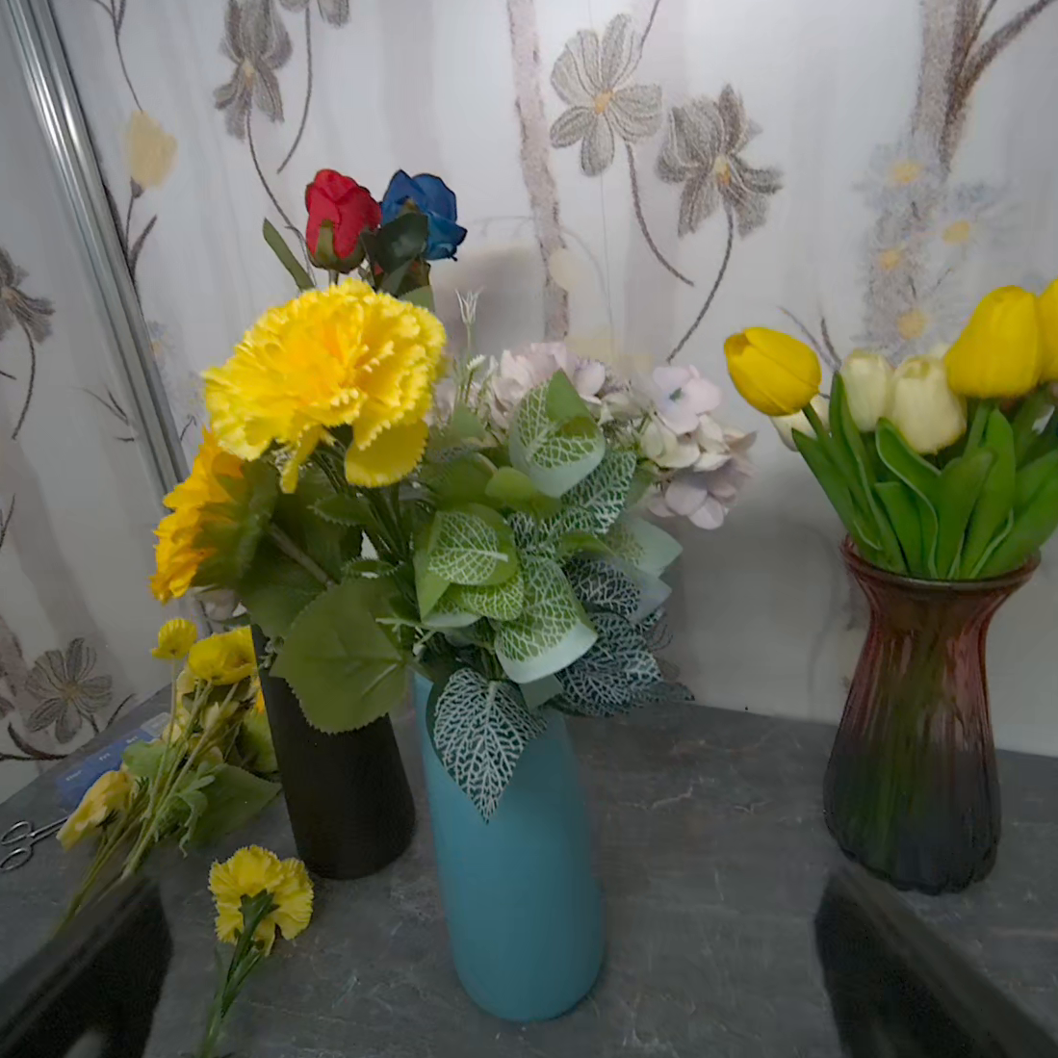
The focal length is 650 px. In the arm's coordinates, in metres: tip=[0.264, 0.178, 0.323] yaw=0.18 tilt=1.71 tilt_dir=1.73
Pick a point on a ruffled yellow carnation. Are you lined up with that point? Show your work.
Ruffled yellow carnation: pixel (336, 359)
Spot straight below the gripper: below the picture
Error right in the picture ≈ -0.038 m
Error up in the picture ≈ 0.140 m
Picture right, in the arm's axes = (cos(yaw), sin(yaw)) = (cos(0.18), sin(0.18)) = (0.984, 0.179)
Picture up, in the arm's axes = (-sin(yaw), cos(yaw)) = (-0.179, 0.984)
Move = error right × picture right + error up × picture up = -0.038 × (0.984, 0.179) + 0.140 × (-0.179, 0.984) = (-0.062, 0.131) m
New position = tip + move = (0.264, 0.178) + (-0.062, 0.131) = (0.202, 0.309) m
Length of the move = √((-0.062)² + 0.131²) = 0.145 m
Lined up (within 0.02 m)? 0.145 ≥ 0.02, so no
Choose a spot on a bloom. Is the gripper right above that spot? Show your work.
Bloom: pixel (772, 363)
Spot straight below the gripper: below the picture
Error right in the picture ≈ 0.139 m
Error up in the picture ≈ 0.239 m
Picture right, in the arm's axes = (cos(yaw), sin(yaw)) = (cos(0.18), sin(0.18)) = (0.984, 0.179)
Picture up, in the arm's axes = (-sin(yaw), cos(yaw)) = (-0.179, 0.984)
Move = error right × picture right + error up × picture up = 0.139 × (0.984, 0.179) + 0.239 × (-0.179, 0.984) = (0.094, 0.260) m
New position = tip + move = (0.264, 0.178) + (0.094, 0.260) = (0.358, 0.438) m
Length of the move = √(0.094² + 0.260²) = 0.276 m
Lined up (within 0.02 m)? 0.276 ≥ 0.02, so no
